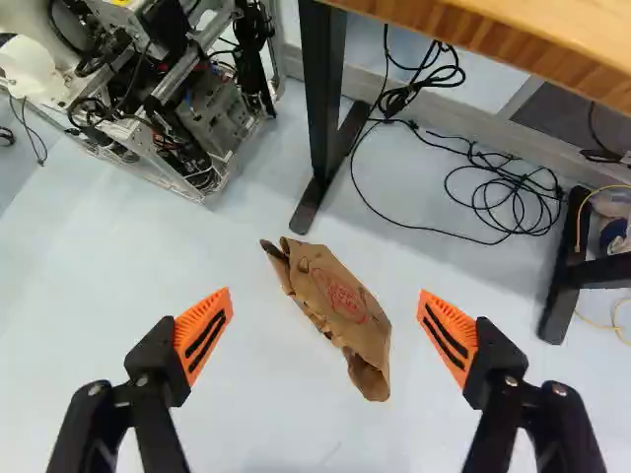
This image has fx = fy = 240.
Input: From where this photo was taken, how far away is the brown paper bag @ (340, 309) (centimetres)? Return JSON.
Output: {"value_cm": 53.1}
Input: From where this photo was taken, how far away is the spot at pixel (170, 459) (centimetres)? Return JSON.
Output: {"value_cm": 7.7}
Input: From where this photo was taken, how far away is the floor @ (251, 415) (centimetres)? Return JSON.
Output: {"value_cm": 68.9}
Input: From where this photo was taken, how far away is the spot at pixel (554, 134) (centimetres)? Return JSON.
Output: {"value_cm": 76.1}
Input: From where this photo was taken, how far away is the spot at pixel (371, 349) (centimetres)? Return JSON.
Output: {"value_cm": 47.9}
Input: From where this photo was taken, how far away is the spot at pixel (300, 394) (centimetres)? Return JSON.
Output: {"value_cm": 70.2}
